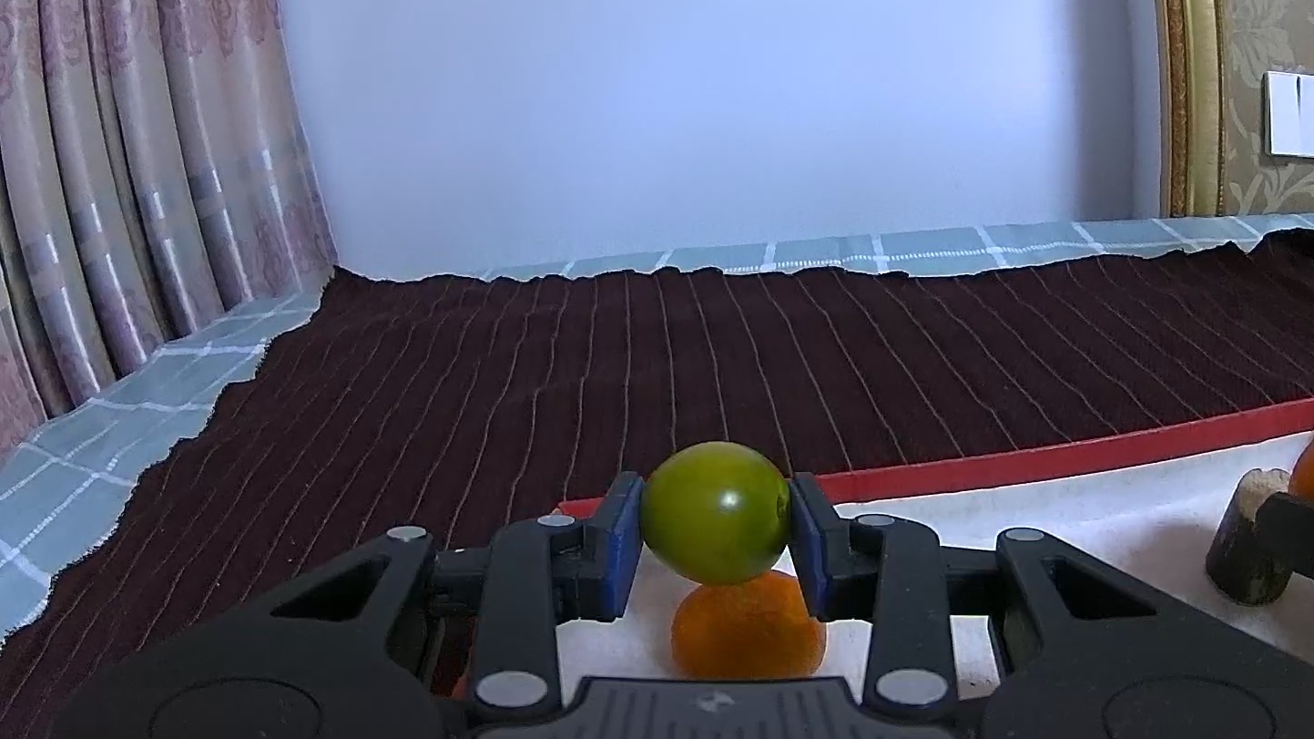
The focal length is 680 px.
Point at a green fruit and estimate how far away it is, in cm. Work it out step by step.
Pixel: (718, 501)
Endpoints: (714, 442), (714, 583)
Size in the image = 583 - 442 = 141 px
Physical size ~ 3.0 cm
Distance = focal length * physical size / size in the image = 680 * 3.0 / 141 = 14.5 cm
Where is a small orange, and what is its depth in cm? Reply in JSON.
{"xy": [753, 629], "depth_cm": 17.0}
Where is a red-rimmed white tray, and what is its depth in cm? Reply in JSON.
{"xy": [1142, 501], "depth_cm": 21.1}
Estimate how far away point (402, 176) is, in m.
0.95
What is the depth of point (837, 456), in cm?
28.6
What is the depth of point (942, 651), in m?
0.07
